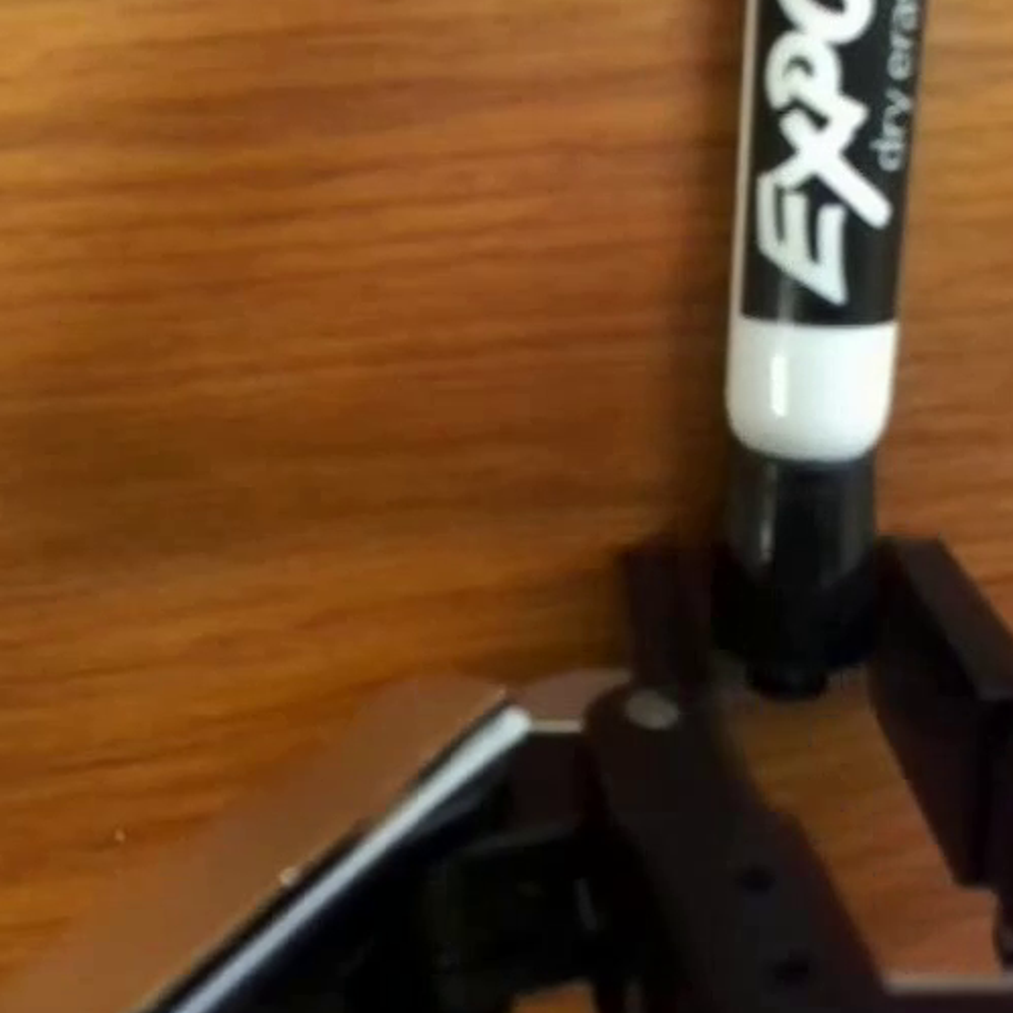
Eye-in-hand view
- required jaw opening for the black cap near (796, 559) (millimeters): 17
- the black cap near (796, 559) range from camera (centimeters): 16
